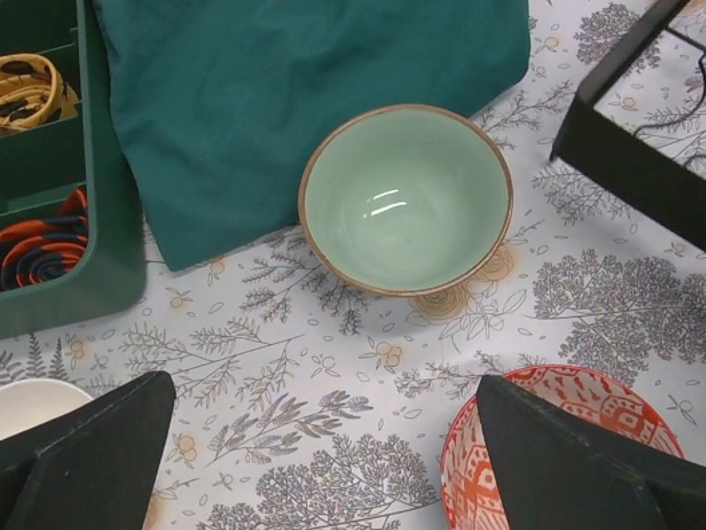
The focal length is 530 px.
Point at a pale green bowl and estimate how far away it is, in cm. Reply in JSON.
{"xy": [407, 190], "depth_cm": 33.3}
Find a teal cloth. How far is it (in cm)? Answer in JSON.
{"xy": [230, 86], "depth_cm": 36.0}
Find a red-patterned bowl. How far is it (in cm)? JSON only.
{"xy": [597, 398], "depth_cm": 27.5}
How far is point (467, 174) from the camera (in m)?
0.312
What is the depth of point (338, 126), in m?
0.313
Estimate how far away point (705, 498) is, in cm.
6.3
